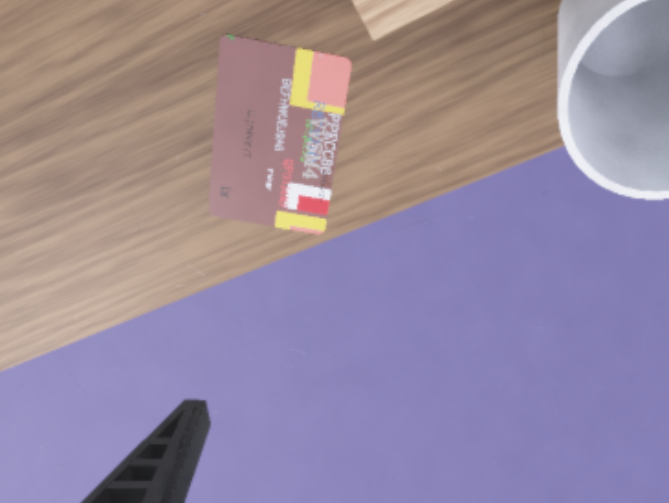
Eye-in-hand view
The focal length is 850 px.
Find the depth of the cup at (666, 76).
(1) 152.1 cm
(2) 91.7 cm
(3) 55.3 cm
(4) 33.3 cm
4
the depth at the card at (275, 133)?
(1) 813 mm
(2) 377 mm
2
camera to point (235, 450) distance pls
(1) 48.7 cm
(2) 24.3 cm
1
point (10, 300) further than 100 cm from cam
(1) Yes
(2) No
2
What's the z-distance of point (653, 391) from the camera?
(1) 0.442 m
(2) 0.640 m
1
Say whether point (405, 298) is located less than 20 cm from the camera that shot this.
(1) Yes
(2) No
2
